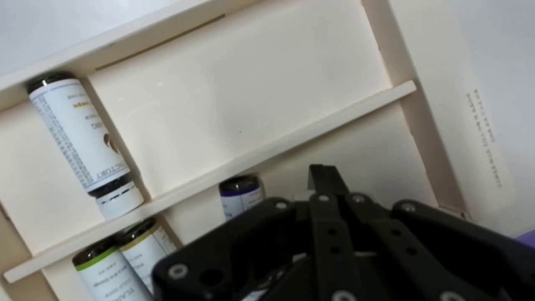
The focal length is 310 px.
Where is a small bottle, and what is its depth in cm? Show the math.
Pixel: (60, 99)
Endpoints: (45, 75), (127, 211)
Size in the image = √((127 − 45)² + (211 − 75)²) = 159 px
True size ≈ 8.1 cm
Depth = focal length × true size / size in the image = 310 × 8.1 / 159 = 15.8 cm
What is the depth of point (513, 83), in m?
0.214
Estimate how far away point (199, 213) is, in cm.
19.2
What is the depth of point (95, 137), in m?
0.161
